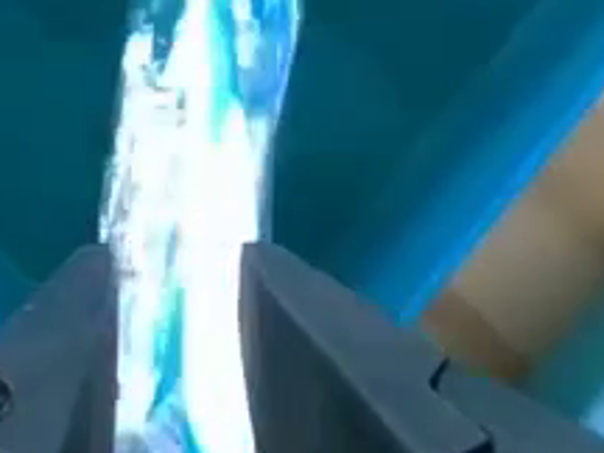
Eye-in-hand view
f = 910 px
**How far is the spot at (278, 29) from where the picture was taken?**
16.5 cm

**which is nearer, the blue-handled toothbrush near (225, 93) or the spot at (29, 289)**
the blue-handled toothbrush near (225, 93)

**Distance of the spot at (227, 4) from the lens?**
15.8 cm

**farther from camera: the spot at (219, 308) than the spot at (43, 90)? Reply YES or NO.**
NO

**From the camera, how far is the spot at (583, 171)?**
21.8 cm

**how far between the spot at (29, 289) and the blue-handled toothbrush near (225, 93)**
7.3 cm

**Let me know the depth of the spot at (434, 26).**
21.2 cm

